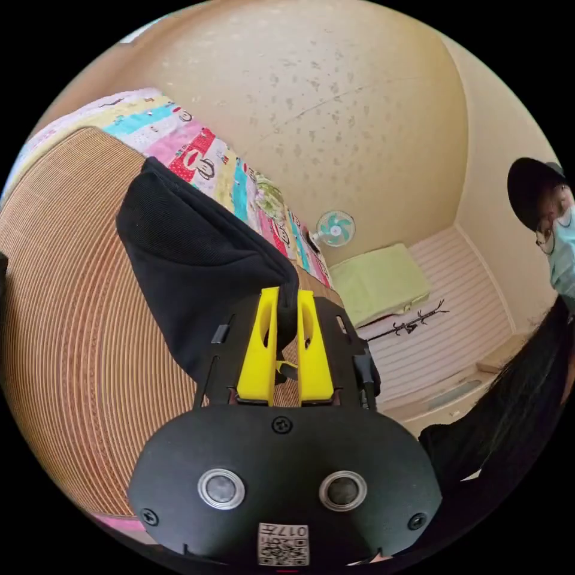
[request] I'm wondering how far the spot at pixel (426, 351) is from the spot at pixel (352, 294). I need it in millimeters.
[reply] 1387 millimeters
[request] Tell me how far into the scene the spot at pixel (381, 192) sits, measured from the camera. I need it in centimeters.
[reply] 139.9 centimeters
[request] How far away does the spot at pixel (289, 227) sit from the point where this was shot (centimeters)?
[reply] 120.8 centimeters
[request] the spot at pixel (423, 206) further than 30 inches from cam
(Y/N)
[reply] Y
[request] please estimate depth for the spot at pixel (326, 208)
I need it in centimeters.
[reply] 151.0 centimeters
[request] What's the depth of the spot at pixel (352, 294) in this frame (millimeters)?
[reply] 2222 millimeters
